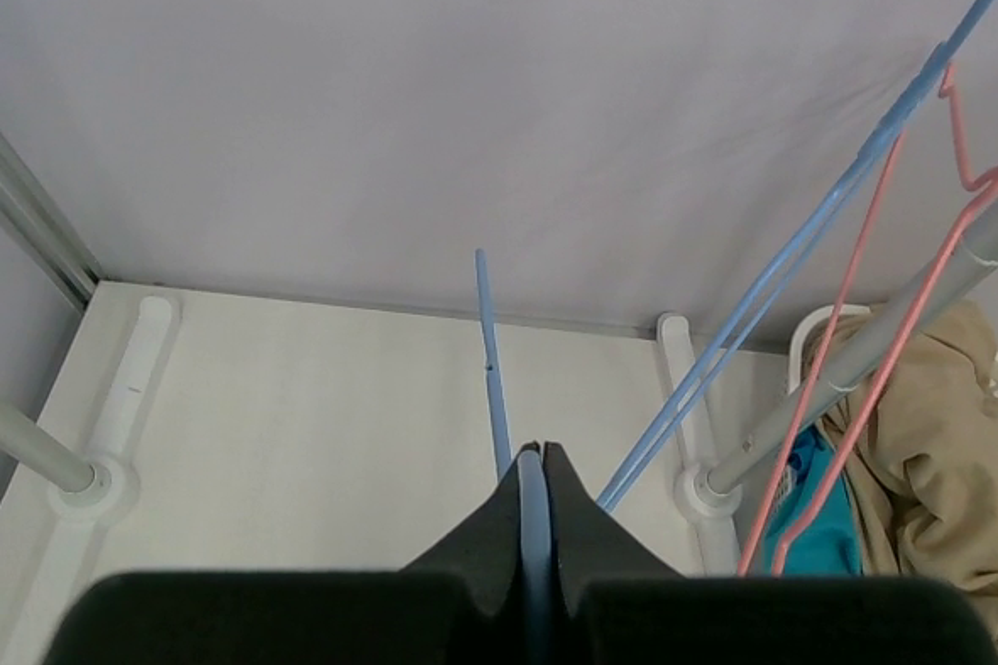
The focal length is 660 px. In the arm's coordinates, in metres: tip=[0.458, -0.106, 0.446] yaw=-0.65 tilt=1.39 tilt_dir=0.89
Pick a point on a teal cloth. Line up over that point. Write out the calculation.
Teal cloth: pixel (829, 549)
Going straight down, the gripper lands at: (473, 662)
Gap right in the picture: about 0.267 m
Gap up in the picture: about 0.071 m
Picture right, in the arm's axes = (cos(yaw), sin(yaw)) = (cos(-0.65), sin(-0.65)) = (0.796, -0.605)
Picture up, in the arm's axes = (-sin(yaw), cos(yaw)) = (0.605, 0.796)
Move = gap right * picture right + gap up * picture up = 0.267 * (0.796, -0.605) + 0.071 * (0.605, 0.796) = (0.255, -0.105) m
New position = tip + move = (0.458, -0.106) + (0.255, -0.105) = (0.713, -0.211) m
Length of the move = sqrt(0.255^2 + (-0.105)^2) = 0.276 m
Lined up already (within 0.02 m)? 0.276 >= 0.02, so no
